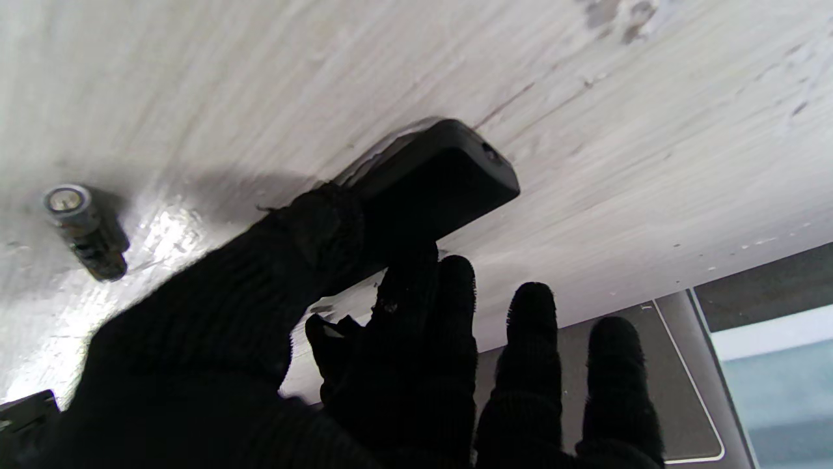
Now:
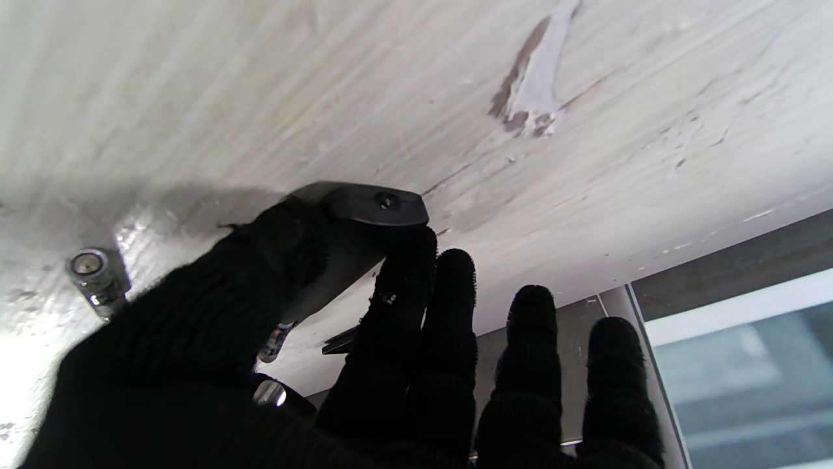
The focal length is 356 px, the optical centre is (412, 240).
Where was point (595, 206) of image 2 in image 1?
[679, 170]
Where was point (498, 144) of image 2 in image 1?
[576, 51]
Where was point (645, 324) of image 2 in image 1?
[712, 336]
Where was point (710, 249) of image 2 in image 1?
[796, 248]
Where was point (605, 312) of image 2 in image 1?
[663, 320]
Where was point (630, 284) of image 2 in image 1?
[693, 289]
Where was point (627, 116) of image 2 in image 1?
[751, 18]
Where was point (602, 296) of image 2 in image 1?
[659, 302]
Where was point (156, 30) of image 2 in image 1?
out of view
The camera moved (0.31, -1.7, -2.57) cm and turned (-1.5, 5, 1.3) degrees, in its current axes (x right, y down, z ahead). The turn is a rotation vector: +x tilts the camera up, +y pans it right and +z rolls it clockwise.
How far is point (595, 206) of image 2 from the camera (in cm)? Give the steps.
In image 1: (679, 170)
Lens distortion: small
Without the rotation = (679, 170) rotated by (1.5, -5, -1.3) degrees = (633, 159)
Disparity in y = 159 - 206 = -47 px
Pixels from centre = 159 - 240 = -81 px
Depth = (focal length · move down - pixels from centre · move ahead) / disparity = (356 · (-1.7) - (-81) · (-2.57)) / (-47) = (-605.2 - 208.17) / (-47) = -813.37 / (-47) = 17.3 cm
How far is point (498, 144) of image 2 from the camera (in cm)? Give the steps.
In image 1: (576, 51)
Lens distortion: small
Without the rotation = (576, 51) rotated by (1.5, -5, -1.3) degrees = (537, 42)
Disparity in y = 42 - 144 = -102 px
Pixels from centre = 42 - 240 = -198 px
Depth = (focal length · move down - pixels from centre · move ahead) / disparity = (356 · (-1.7) - (-198) · (-2.57)) / (-102) = (-605.2 - 508.86) / (-102) = -1114.06 / (-102) = 10.9 cm
